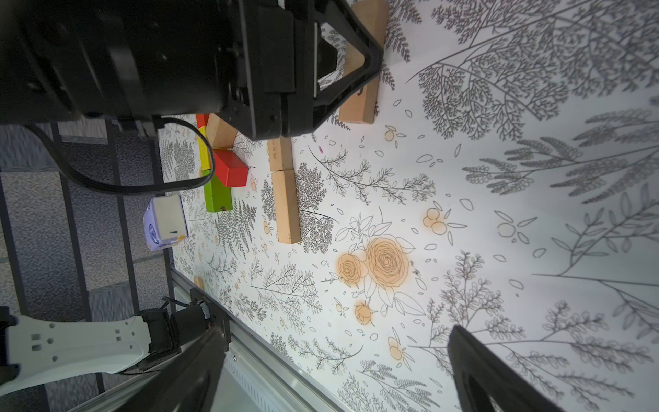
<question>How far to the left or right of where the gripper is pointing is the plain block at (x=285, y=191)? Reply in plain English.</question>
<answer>Approximately 5.3 centimeters to the left.</answer>
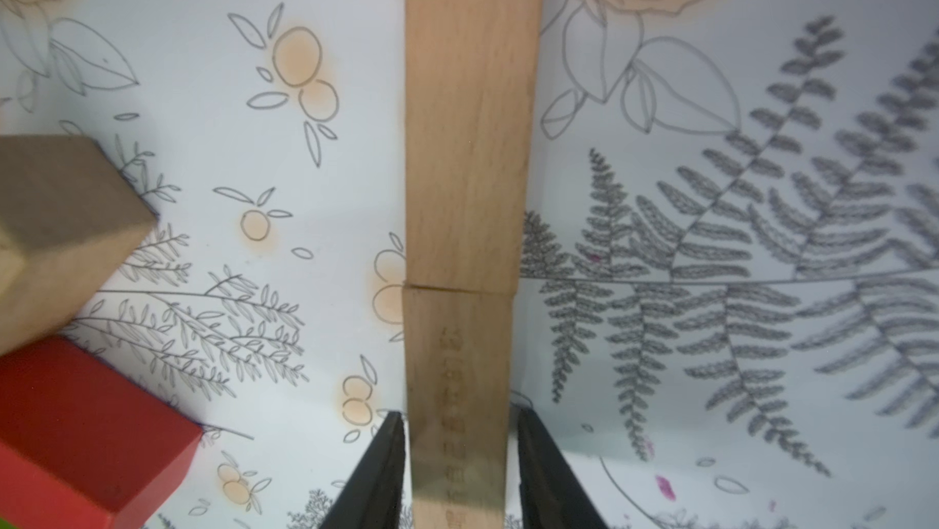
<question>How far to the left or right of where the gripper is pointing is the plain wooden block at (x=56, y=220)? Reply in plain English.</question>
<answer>Approximately 9.2 centimeters to the left.</answer>
